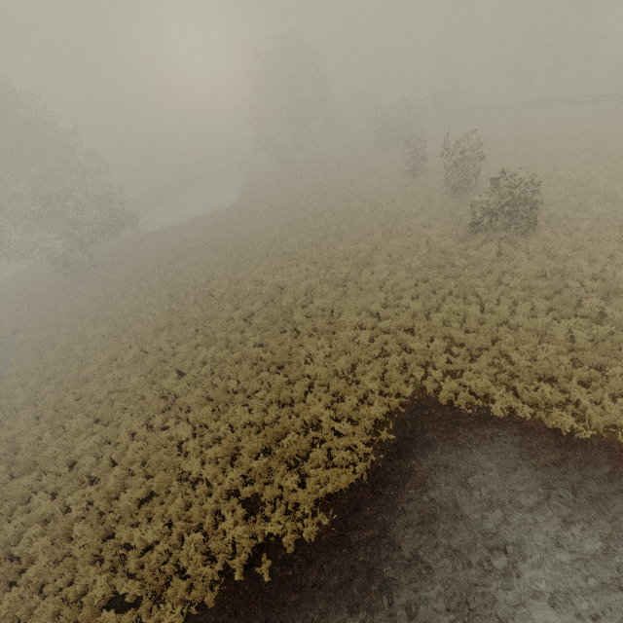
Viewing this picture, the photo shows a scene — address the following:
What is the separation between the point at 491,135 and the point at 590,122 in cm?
682

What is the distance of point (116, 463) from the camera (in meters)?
11.7

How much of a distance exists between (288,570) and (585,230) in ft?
57.7

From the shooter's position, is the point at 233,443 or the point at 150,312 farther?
the point at 150,312

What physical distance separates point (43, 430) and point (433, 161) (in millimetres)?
33216

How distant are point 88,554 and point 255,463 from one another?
5061 mm

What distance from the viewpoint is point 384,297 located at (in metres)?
14.6

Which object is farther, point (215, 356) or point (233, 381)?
point (215, 356)

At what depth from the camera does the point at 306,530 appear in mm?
7832

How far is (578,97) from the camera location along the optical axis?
1137 inches

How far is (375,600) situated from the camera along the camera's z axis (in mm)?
6703

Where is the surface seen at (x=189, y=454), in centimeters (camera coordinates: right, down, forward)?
(-424, 495, 1080)

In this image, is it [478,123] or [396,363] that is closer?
[396,363]

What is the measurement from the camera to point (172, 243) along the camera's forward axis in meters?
32.6

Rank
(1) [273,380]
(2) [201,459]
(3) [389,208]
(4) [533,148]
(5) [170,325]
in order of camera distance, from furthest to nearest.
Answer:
(4) [533,148] > (3) [389,208] > (5) [170,325] > (1) [273,380] > (2) [201,459]

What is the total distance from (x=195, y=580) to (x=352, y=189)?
94.1ft

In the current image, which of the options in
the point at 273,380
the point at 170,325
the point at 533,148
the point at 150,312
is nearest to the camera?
the point at 273,380

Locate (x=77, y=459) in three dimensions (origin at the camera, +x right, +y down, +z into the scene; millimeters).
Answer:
(-9124, 5786, 12141)

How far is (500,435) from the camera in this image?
336 inches

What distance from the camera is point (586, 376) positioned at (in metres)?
8.88

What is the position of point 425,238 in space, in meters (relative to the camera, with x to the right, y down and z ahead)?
(6.33, -4.07, 17.23)

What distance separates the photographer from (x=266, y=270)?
20703 mm
